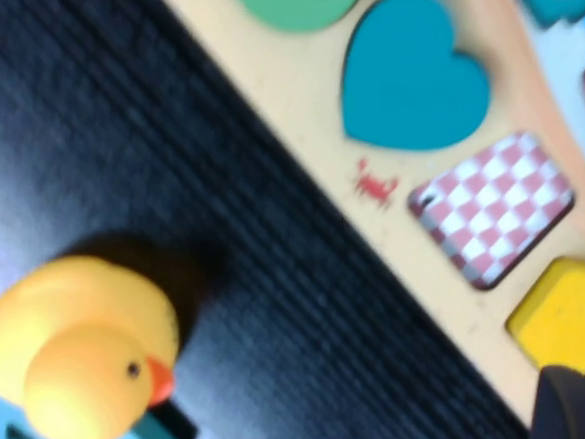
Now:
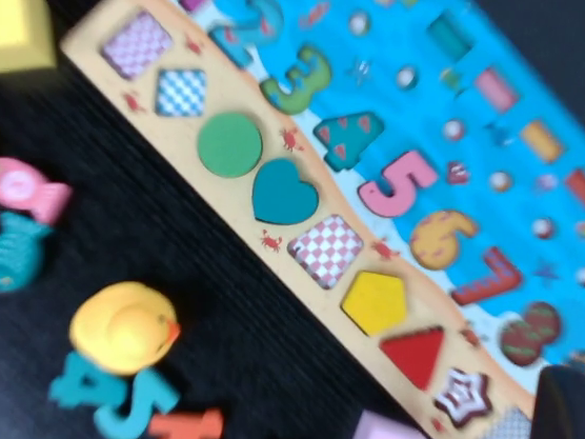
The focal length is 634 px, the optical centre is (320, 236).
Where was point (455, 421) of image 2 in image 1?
out of view
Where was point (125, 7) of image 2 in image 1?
out of view
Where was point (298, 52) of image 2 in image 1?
out of view
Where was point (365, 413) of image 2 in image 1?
out of view
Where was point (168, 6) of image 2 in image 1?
out of view
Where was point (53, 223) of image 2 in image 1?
out of view
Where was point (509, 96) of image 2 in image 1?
out of view
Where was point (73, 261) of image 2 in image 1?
out of view
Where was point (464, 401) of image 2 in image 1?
out of view
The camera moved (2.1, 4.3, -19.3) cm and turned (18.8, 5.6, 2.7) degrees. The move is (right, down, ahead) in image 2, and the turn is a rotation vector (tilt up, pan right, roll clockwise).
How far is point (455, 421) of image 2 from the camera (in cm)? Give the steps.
Match in image 1: out of view, so can't triangulate
Estimated depth ≈ 35.3 cm
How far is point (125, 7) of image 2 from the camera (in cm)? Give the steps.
Match in image 1: out of view, so can't triangulate
Estimated depth ≈ 34.3 cm
